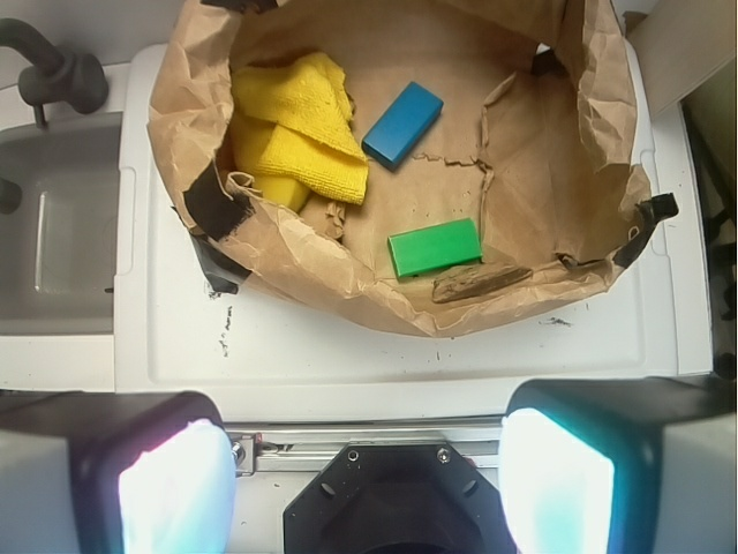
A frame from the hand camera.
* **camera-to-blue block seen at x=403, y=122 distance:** 27.0 centimetres
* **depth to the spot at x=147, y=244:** 28.5 centimetres
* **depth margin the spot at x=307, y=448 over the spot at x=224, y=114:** 8.7 centimetres
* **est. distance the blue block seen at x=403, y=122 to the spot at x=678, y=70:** 20.3 centimetres
